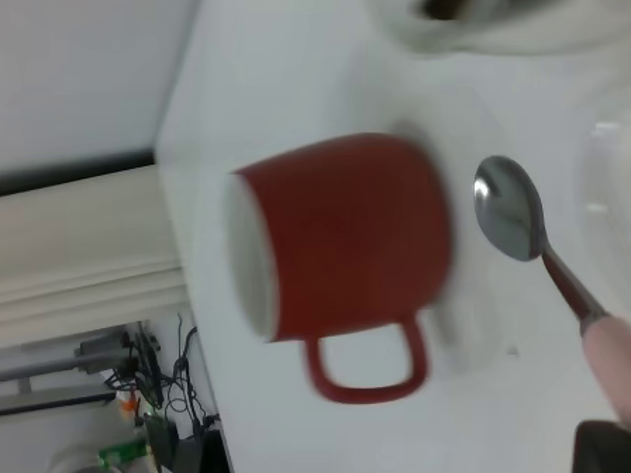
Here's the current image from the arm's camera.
As seen in the photo, which lies farther from the camera: the point at column 590, row 161 or the point at column 57, row 258?
The point at column 57, row 258
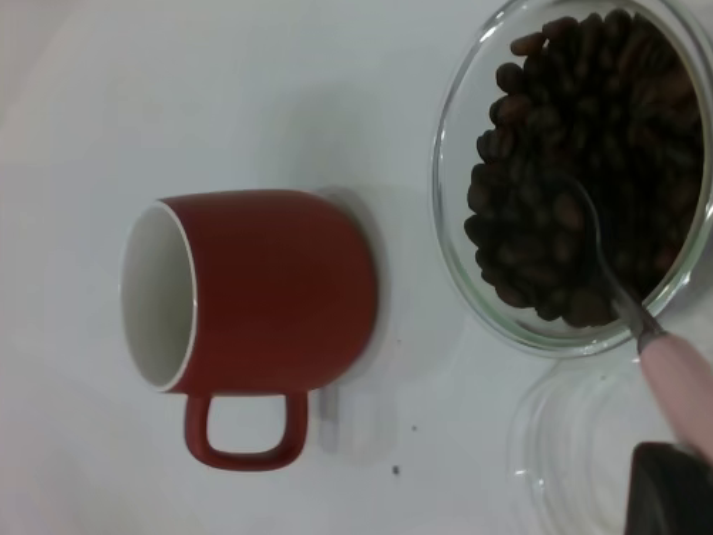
As seen in the photo, which lies farther from the camera: the point at column 262, row 493 or the point at column 558, row 234?
The point at column 262, row 493
